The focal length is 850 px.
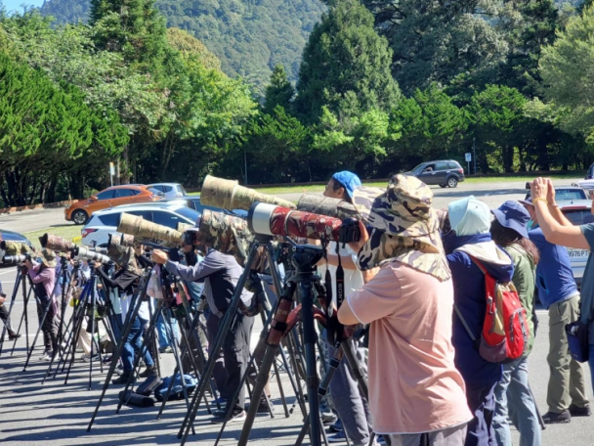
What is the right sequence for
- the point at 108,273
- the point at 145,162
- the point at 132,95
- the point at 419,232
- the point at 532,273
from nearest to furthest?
1. the point at 419,232
2. the point at 532,273
3. the point at 108,273
4. the point at 132,95
5. the point at 145,162

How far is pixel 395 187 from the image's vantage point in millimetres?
3699

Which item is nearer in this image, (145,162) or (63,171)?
(63,171)

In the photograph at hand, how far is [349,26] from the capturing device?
59477mm

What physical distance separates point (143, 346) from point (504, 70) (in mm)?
59434

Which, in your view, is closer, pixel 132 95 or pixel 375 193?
pixel 375 193

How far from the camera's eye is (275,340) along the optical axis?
4319 millimetres

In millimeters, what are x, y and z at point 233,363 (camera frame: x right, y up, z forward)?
(-536, -1193, 7243)

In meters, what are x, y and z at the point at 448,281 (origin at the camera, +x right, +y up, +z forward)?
(0.68, -0.26, 3.82)

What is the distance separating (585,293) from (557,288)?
204 cm

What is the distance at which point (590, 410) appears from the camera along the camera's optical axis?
7.43 metres

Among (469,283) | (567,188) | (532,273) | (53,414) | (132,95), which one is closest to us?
(469,283)

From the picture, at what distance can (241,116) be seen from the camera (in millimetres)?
58458

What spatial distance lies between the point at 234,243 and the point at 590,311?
2.55m

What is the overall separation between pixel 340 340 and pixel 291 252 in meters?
1.08

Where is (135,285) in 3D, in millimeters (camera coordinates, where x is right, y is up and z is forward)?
(-1701, -653, 8931)

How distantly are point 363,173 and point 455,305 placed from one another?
2214 inches

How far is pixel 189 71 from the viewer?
190ft

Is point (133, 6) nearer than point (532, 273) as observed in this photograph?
No

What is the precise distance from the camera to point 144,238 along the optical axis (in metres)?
7.44

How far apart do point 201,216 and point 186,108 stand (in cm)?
4888

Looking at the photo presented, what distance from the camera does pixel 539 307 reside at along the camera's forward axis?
13.5 meters

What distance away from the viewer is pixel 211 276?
7.23 metres
